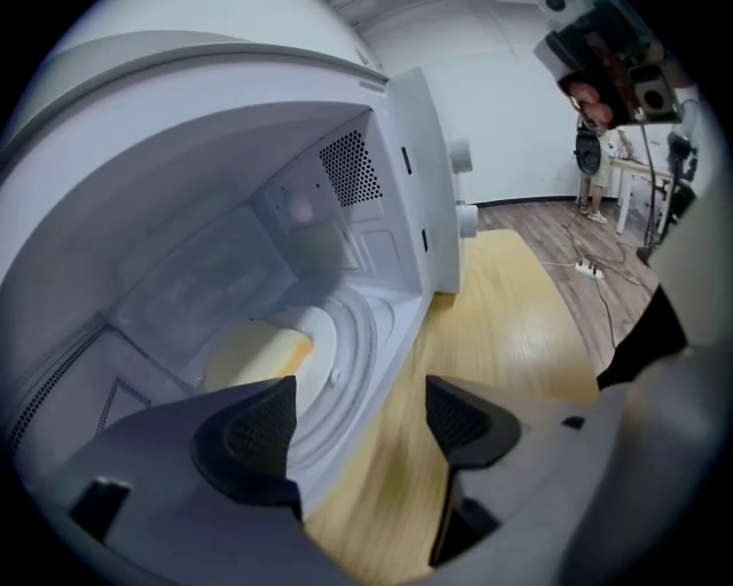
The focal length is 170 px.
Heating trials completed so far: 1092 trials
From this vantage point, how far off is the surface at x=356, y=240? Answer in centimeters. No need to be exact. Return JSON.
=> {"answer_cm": 18}
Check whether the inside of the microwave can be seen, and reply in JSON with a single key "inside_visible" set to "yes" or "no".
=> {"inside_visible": "yes"}
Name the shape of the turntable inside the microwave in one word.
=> Round
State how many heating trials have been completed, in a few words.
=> 1092 trials
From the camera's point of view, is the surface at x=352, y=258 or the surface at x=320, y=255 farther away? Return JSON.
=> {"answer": "surface at x=320, y=255"}
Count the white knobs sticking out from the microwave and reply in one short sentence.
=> There are two white knobs.
